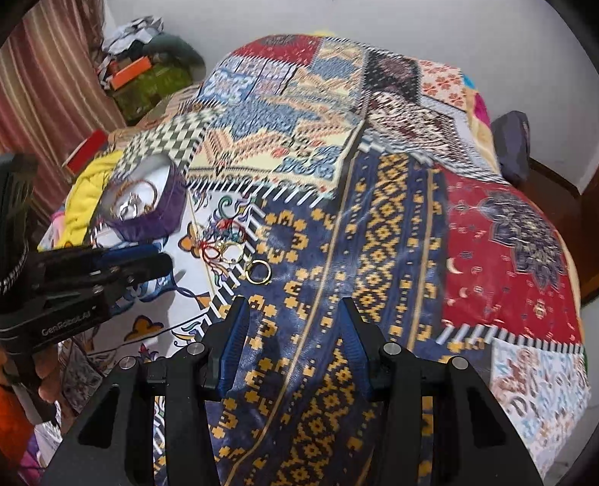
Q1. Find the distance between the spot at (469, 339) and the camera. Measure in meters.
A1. Close to 0.101 meters.

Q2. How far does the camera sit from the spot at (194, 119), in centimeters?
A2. Estimated at 26.5 centimeters.

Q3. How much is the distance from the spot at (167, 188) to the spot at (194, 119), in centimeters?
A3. The distance is about 14.3 centimeters.

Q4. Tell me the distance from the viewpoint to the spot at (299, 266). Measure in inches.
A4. 7.0 inches, roughly.

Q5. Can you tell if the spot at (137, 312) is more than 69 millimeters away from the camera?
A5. Yes.

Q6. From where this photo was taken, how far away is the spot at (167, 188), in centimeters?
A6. Looks like 18.7 centimeters.

